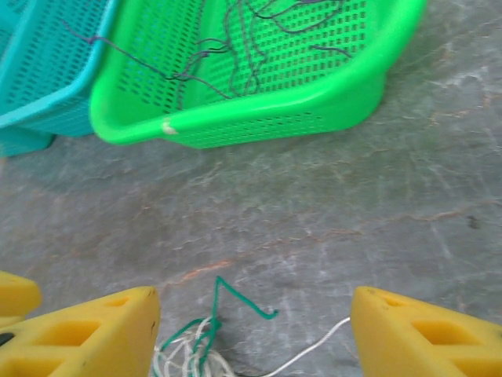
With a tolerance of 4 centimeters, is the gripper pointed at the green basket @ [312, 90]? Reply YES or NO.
NO
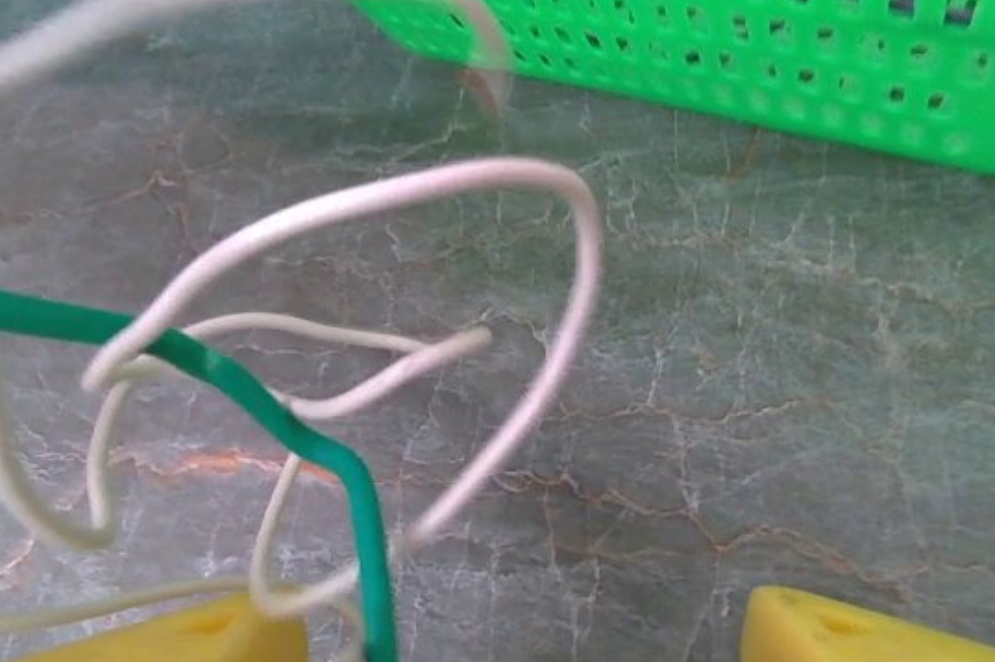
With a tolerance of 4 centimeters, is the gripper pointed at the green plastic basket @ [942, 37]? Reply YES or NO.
NO
